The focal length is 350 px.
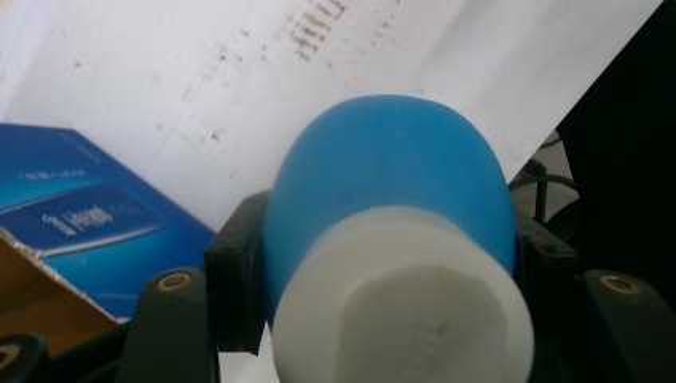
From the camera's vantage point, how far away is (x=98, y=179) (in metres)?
0.304

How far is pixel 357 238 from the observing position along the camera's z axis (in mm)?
58

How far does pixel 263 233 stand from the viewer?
0.086 metres

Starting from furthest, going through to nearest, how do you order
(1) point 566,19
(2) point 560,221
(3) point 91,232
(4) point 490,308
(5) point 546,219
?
(5) point 546,219 → (2) point 560,221 → (1) point 566,19 → (3) point 91,232 → (4) point 490,308

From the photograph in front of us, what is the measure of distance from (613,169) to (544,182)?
0.420 metres

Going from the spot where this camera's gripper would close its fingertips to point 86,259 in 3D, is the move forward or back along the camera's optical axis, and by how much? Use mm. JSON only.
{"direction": "forward", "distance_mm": 107}

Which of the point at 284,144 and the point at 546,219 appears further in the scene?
the point at 546,219

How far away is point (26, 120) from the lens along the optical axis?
14.14 inches

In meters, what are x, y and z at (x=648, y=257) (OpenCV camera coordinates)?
(0.351, 0.074, 0.389)

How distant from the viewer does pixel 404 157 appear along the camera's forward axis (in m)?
0.077

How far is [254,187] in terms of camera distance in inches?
13.81

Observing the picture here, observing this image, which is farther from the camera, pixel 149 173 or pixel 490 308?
pixel 149 173

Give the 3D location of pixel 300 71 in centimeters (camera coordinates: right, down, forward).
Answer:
(-3.6, -11.6, 33.1)

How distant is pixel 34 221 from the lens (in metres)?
0.218

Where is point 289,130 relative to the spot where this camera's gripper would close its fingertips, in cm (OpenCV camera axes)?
(-5.8, -6.8, 22.6)

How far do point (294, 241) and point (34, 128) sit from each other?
0.359m

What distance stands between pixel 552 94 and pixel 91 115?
45.3cm

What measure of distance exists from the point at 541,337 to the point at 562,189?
954 mm

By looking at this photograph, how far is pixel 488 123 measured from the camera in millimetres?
326

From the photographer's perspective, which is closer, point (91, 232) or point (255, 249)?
point (255, 249)

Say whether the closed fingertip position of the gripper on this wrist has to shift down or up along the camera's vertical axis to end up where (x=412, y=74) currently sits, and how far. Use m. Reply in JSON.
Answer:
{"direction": "up", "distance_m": 0.118}

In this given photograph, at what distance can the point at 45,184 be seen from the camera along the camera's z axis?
254 millimetres

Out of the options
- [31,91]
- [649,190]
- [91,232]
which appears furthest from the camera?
[649,190]

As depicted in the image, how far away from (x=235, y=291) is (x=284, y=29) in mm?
308

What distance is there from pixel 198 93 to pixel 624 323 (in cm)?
35.9

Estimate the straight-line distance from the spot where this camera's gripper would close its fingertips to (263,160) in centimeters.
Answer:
25.1

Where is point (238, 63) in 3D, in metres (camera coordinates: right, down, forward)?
(-0.097, -0.125, 0.334)
